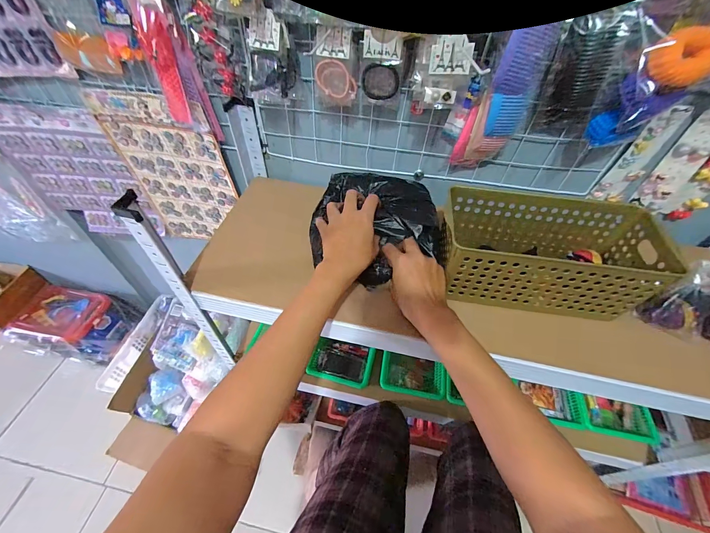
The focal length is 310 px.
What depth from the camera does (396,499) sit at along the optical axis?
50.6 cm

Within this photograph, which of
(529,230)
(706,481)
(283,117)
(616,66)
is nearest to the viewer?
(616,66)

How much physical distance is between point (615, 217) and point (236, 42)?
614mm

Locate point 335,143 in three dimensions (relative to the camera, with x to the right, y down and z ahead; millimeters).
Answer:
(-35, -226, 575)

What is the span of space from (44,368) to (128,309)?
1.096 feet

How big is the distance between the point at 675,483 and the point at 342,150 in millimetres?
1346

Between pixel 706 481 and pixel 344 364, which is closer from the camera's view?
pixel 344 364

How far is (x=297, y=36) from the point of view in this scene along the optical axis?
1.463ft

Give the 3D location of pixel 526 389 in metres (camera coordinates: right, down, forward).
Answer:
(0.357, 0.256, 0.653)

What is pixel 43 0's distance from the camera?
0.48m

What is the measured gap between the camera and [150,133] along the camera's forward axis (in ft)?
2.05

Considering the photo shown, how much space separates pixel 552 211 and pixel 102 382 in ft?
4.11

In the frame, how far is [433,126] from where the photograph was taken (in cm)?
51.7

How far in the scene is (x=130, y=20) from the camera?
0.47 m

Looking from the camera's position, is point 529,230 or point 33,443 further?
point 33,443

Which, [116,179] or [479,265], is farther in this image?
[116,179]

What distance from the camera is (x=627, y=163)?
0.49m

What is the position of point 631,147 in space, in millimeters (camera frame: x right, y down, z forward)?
(414, -178, 469)

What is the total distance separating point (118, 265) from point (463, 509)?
1133 millimetres

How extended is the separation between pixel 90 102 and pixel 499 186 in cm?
78.4

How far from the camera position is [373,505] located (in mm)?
485

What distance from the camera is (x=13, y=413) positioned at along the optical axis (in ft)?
3.48

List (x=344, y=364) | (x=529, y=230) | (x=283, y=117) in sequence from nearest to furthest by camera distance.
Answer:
(x=529, y=230), (x=283, y=117), (x=344, y=364)
